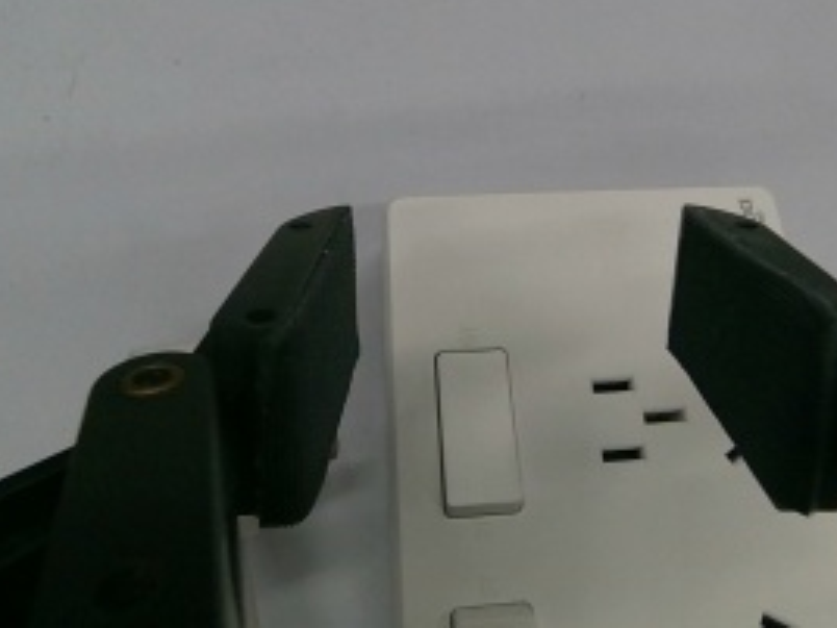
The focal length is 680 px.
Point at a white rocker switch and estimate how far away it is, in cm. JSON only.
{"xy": [479, 432], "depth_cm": 12.4}
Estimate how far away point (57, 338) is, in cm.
15.0
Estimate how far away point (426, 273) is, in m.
0.14
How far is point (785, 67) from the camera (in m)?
0.19
